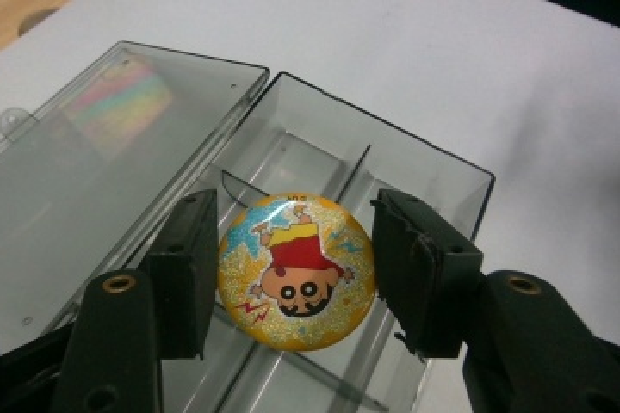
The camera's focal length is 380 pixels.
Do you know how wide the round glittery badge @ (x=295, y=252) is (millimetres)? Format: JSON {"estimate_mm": 37}
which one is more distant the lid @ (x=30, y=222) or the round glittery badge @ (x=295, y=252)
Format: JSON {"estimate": "lid"}
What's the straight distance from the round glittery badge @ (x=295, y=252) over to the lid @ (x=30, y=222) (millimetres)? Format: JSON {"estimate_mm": 173}
